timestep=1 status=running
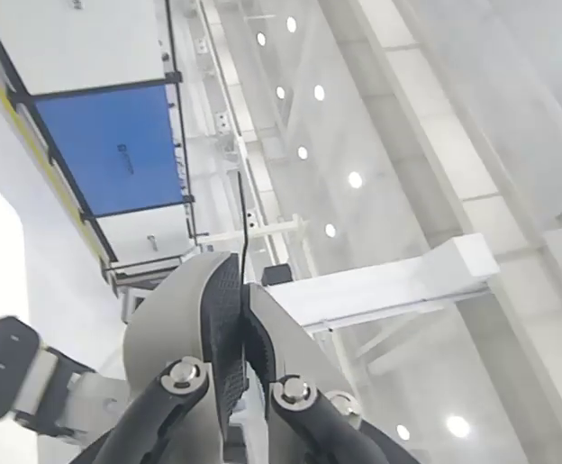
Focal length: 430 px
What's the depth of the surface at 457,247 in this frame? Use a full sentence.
The surface at 457,247 sits 270 centimeters from the camera.

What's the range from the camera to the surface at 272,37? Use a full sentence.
The surface at 272,37 lies at roughly 570 centimeters from the camera.

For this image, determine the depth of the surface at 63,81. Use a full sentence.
The surface at 63,81 lies at roughly 235 centimeters from the camera.

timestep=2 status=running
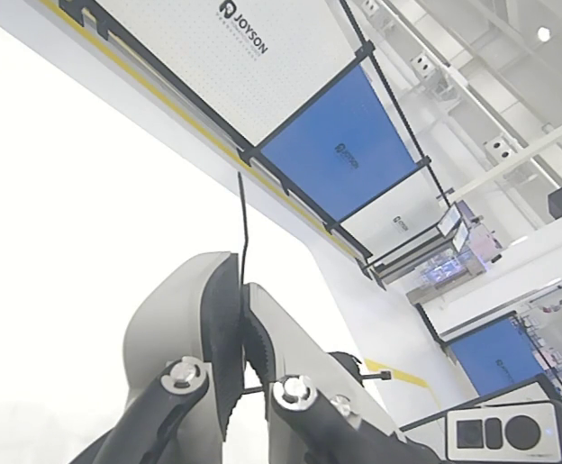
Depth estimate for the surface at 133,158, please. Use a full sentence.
The picture puts the surface at 133,158 at a depth of 43 centimeters.

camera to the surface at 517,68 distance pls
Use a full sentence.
The surface at 517,68 sits 542 centimeters from the camera.

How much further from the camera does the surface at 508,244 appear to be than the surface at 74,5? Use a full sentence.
Compared with the surface at 74,5, the surface at 508,244 is farther from the lens by 299 centimeters.

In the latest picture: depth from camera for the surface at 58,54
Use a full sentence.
Looking through the camera, the surface at 58,54 is about 158 centimeters away.

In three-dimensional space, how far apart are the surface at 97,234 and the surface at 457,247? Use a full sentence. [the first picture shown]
The distance separating the surface at 97,234 and the surface at 457,247 is roughly 306 centimeters.

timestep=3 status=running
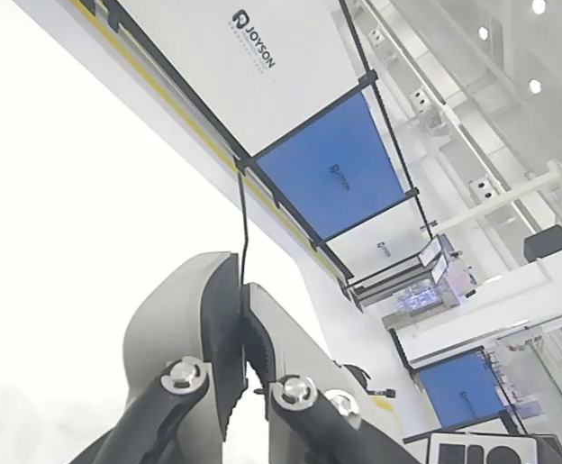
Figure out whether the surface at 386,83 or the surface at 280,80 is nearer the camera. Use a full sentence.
Between the surface at 280,80 and the surface at 386,83, the lens is nearest to the surface at 280,80.

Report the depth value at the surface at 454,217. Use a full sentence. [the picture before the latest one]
The surface at 454,217 has a depth from the camera of 424 centimeters.

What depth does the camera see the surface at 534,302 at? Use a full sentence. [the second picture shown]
The distance between the lens and the surface at 534,302 is 431 centimeters.

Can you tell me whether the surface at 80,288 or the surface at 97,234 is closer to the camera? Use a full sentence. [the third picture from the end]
When the surface at 80,288 and the surface at 97,234 are compared by distance to the camera, the closer is the surface at 80,288.

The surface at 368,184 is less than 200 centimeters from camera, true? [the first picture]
no

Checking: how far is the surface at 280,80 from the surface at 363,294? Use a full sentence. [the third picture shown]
A straight line from the surface at 280,80 to the surface at 363,294 would be 262 centimeters long.

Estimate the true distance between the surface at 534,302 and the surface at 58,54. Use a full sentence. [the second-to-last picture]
The direct distance between the surface at 534,302 and the surface at 58,54 works out to 457 centimeters.

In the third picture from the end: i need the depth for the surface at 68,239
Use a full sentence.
Seen from the camera, the surface at 68,239 lies at a depth of 301 centimeters.

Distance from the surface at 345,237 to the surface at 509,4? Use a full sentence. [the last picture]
The surface at 345,237 lies at a distance from the surface at 509,4 of about 325 centimeters.

